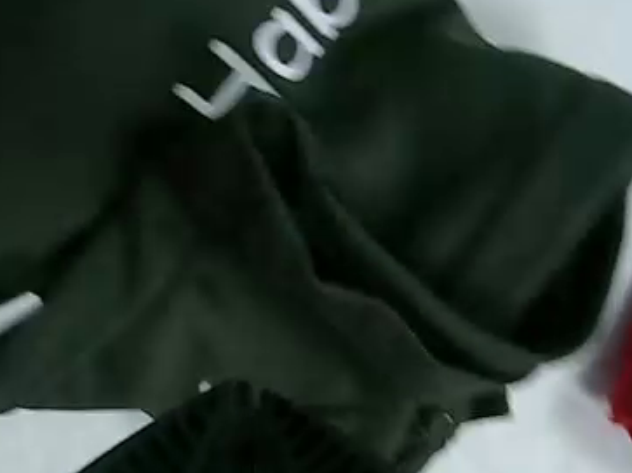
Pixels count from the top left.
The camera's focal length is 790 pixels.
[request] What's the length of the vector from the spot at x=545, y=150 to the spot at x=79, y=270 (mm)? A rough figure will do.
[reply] roughly 109 mm
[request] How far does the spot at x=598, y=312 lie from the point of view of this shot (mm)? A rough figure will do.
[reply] Roughly 180 mm.
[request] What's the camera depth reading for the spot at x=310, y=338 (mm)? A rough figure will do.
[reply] Around 202 mm.
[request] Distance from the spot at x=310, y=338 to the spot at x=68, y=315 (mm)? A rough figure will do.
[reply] About 61 mm.
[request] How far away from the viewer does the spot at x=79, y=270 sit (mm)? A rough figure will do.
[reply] That's 185 mm.
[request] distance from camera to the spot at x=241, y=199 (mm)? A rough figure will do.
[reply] 186 mm.
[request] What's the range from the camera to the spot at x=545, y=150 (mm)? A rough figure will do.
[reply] Maybe 177 mm.
